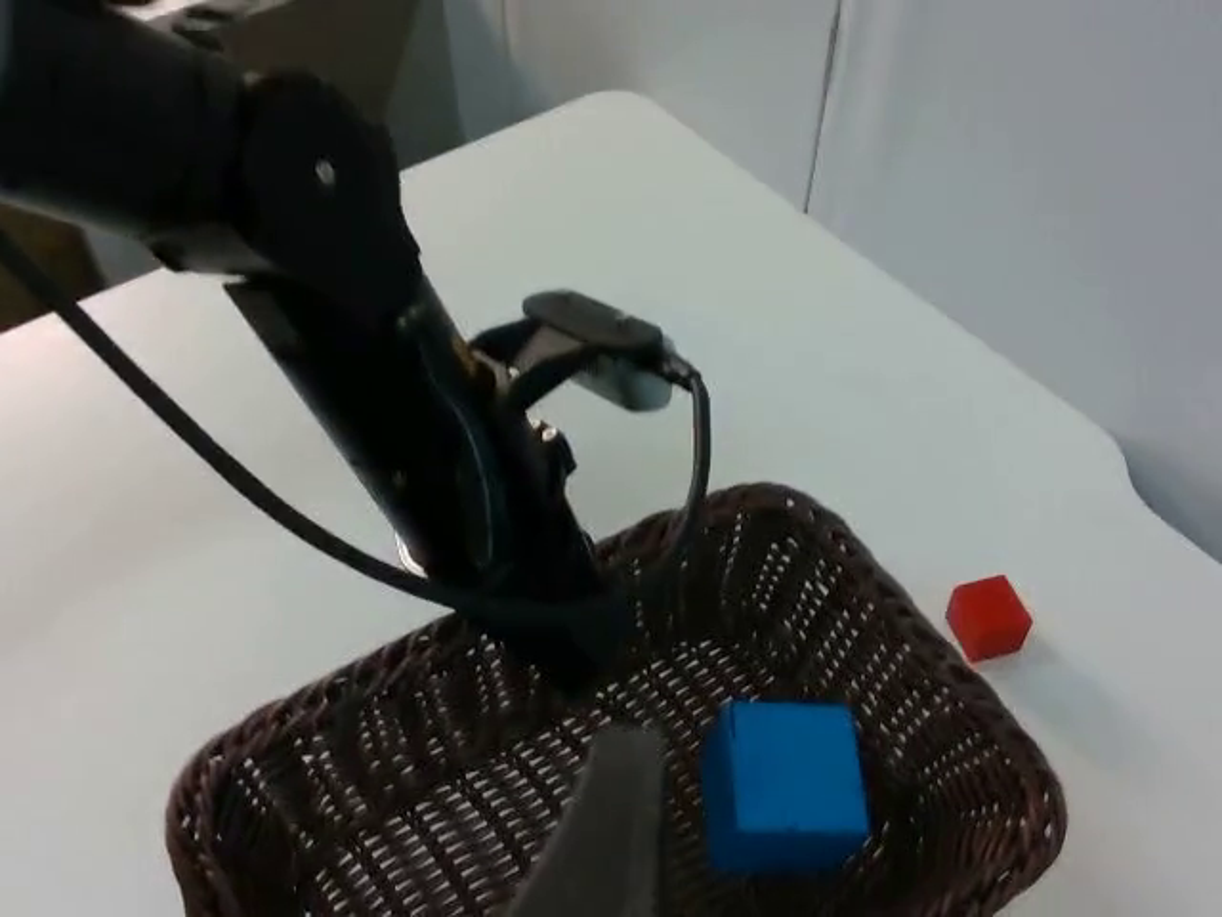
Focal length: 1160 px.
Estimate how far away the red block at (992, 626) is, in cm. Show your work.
Real span ~ 4.1 cm
Edge pixels: (969, 583), (1007, 653)
Apparent span = sqrt((1007 - 969)**2 + (653 - 583)**2) = 80 px
Depth = focal length * real span / apparent span = 1160 * 4.1 / 80 = 59.5 cm
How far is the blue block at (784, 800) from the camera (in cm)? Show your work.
Real span ~ 6.9 cm
Edge pixels: (782, 704), (787, 872)
Apparent span = sqrt((787 - 782)**2 + (872 - 704)**2) = 168 px
Depth = focal length * real span / apparent span = 1160 * 6.9 / 168 = 47.6 cm
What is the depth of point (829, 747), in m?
0.452
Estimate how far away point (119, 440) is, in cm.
67.8
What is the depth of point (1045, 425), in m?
0.693
